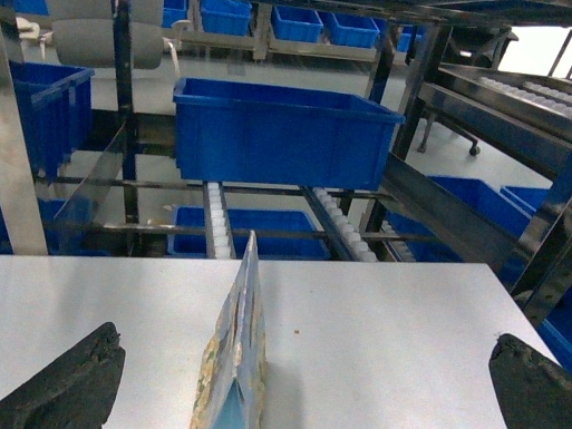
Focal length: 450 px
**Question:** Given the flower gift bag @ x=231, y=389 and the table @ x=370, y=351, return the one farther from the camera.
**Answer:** table

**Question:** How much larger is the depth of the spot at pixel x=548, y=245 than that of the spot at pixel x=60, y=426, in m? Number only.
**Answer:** 0.558

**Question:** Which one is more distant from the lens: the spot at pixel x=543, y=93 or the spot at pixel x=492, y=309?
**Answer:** spot at pixel x=543, y=93

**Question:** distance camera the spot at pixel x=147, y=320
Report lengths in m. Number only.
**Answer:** 0.429

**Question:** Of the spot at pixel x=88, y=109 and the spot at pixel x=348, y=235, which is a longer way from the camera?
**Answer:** spot at pixel x=88, y=109

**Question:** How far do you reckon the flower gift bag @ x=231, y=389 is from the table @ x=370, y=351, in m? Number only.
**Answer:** 0.241

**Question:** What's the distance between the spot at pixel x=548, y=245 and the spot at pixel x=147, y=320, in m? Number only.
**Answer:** 0.540

